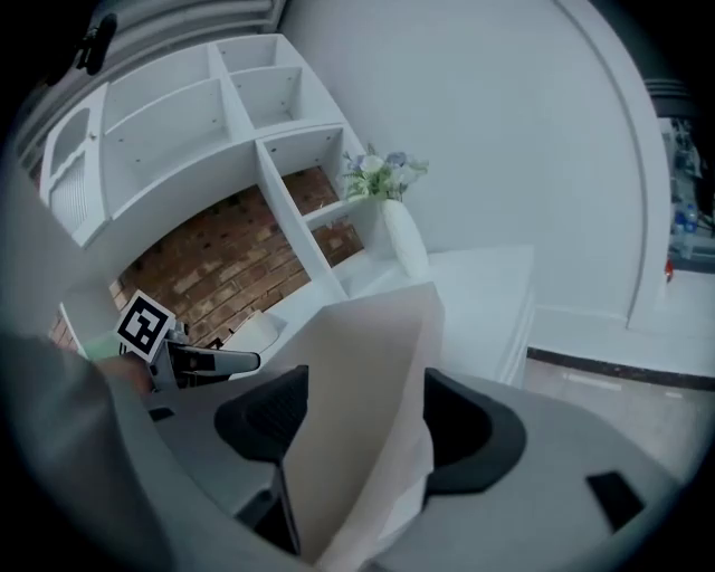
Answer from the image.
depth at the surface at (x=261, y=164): 14 in.
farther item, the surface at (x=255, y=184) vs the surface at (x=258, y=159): The surface at (x=255, y=184).
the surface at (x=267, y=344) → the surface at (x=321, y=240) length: 18 in.
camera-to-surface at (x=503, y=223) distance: 14 in.
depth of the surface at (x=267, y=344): 18 in.
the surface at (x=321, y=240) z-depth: 28 in.
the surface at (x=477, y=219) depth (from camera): 16 in.
